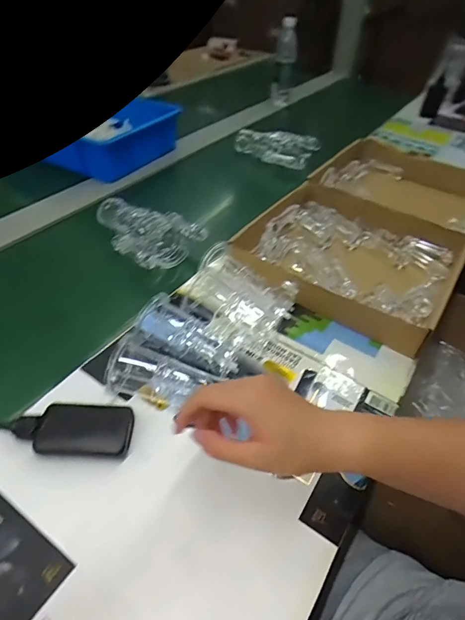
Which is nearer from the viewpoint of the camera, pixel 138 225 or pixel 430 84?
pixel 138 225

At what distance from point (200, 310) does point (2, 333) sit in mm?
360

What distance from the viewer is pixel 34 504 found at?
1.166 feet

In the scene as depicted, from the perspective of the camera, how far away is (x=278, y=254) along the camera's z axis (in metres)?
0.632

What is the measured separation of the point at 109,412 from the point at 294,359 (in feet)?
0.769

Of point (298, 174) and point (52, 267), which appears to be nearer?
point (52, 267)

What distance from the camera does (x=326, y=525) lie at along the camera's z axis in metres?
0.363

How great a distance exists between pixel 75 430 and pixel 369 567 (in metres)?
0.370

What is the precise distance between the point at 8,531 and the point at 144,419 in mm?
151

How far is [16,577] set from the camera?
0.321m

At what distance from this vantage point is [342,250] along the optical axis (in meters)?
0.682

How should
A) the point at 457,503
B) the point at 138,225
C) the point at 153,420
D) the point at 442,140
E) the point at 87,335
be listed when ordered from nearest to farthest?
the point at 457,503 < the point at 153,420 < the point at 138,225 < the point at 87,335 < the point at 442,140

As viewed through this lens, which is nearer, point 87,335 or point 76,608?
point 76,608

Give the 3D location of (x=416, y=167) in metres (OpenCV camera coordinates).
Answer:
(0.427, -0.331, 0.911)

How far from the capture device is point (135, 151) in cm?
87.0

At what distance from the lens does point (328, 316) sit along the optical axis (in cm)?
55.6

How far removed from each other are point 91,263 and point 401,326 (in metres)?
0.522

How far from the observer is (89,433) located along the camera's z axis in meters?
0.394

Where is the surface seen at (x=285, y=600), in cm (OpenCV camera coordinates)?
(4.4, 24.1, 32.6)

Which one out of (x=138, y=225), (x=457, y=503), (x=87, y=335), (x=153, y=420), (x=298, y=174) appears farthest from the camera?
(x=298, y=174)

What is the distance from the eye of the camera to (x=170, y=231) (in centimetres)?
64.0

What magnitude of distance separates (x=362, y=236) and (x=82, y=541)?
611 millimetres

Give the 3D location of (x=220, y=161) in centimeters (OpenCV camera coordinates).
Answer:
(-3.5, -43.4, 114.4)
